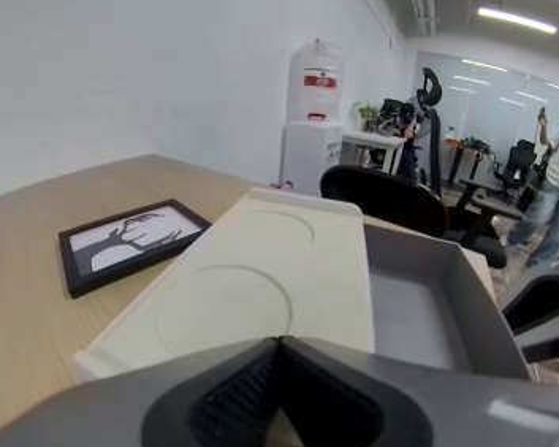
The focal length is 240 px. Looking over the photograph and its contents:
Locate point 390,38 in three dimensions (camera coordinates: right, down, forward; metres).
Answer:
(1.532, -2.514, 2.636)

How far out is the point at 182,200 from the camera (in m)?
0.435

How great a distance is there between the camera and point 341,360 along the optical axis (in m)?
0.083

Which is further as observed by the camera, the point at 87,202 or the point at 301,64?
the point at 301,64

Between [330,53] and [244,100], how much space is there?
0.583 m

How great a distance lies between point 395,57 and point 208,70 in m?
3.499

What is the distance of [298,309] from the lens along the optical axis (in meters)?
0.137

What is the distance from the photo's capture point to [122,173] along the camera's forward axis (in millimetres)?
562

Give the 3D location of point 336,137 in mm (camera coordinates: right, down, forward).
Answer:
(358, -539, 1430)

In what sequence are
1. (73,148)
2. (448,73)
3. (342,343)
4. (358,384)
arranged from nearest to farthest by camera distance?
(358,384), (342,343), (73,148), (448,73)

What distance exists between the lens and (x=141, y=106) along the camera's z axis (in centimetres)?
68.8

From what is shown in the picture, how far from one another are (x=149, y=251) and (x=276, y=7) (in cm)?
139.7

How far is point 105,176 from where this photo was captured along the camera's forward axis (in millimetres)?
535

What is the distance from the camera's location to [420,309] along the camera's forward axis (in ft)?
0.738

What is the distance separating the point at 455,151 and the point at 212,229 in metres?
4.329

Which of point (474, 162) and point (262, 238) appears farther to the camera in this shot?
point (474, 162)

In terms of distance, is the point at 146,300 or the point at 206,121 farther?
the point at 206,121

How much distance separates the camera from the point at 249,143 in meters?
1.200

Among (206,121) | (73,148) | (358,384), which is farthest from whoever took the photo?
(206,121)

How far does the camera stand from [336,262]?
183mm

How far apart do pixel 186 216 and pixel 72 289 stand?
0.196m

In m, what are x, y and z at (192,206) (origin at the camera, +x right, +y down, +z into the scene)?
(-0.157, -0.030, 0.416)

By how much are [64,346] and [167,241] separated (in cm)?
17.1
